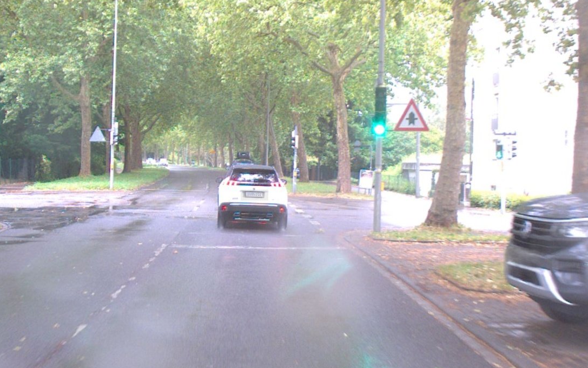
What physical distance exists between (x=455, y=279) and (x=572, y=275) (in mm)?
4048

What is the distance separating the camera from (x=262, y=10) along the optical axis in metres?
38.3

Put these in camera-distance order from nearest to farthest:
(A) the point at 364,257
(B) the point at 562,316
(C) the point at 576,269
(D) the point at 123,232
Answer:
(C) the point at 576,269
(B) the point at 562,316
(A) the point at 364,257
(D) the point at 123,232

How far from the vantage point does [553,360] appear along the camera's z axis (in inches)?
278

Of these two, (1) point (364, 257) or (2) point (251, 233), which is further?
(2) point (251, 233)

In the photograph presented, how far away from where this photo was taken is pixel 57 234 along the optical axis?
18529 mm

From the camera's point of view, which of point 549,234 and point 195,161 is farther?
point 195,161

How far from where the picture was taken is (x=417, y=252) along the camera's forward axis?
1596 centimetres

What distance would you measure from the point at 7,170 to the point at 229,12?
29.2m

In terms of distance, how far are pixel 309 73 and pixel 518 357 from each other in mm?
44489

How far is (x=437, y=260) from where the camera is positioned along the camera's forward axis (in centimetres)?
1440

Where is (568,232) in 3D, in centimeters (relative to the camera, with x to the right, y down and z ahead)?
(242, 40, 770)

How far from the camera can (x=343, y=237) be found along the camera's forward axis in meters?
19.8

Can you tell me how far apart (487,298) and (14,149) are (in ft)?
185

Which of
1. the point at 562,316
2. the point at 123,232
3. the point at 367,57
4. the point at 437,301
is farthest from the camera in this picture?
the point at 367,57

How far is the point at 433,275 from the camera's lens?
40.5 feet

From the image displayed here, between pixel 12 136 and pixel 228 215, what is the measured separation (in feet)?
148

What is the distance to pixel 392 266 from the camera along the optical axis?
13565 millimetres

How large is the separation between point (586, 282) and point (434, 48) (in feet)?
113

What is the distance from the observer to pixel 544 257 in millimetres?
7907

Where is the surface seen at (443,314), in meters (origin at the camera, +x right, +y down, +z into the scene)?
(1.61, 1.33, 9.43)

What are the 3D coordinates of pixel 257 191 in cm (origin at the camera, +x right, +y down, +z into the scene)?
(-90, 17, 2116)

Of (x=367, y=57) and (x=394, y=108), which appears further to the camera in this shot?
(x=367, y=57)
